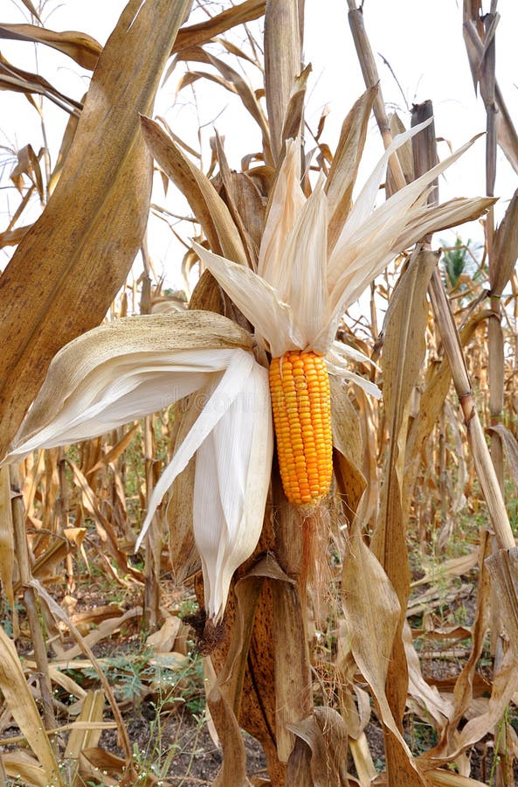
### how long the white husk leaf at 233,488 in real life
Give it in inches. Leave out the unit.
8.5

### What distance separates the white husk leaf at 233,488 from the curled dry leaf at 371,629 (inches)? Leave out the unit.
9.5

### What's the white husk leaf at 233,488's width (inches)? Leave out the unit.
2.4

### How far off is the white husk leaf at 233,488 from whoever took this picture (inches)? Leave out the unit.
26.2

